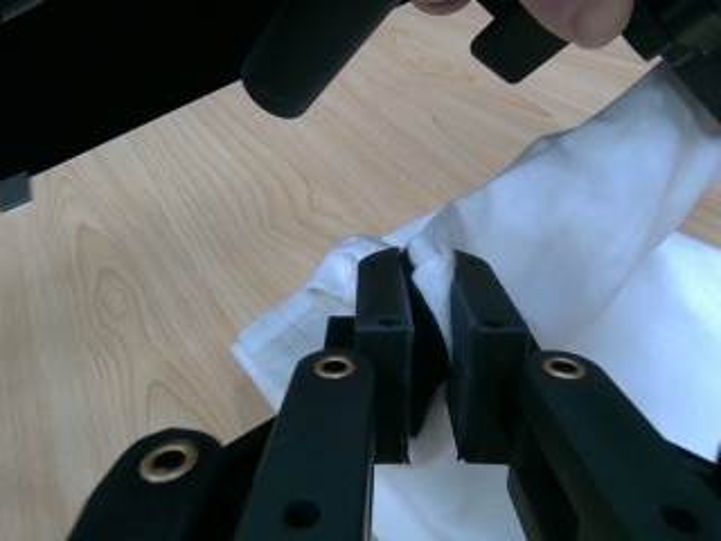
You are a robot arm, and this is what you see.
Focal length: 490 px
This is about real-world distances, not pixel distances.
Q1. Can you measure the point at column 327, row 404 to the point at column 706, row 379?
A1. roughly 0.177 m

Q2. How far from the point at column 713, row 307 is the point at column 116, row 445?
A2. roughly 0.257 m

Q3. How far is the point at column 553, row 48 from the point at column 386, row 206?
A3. roughly 0.166 m

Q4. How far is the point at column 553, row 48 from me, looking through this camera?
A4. roughly 0.120 m

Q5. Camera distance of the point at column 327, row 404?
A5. roughly 0.064 m

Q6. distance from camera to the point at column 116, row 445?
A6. roughly 0.211 m

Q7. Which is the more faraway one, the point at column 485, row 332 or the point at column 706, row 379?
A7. the point at column 706, row 379

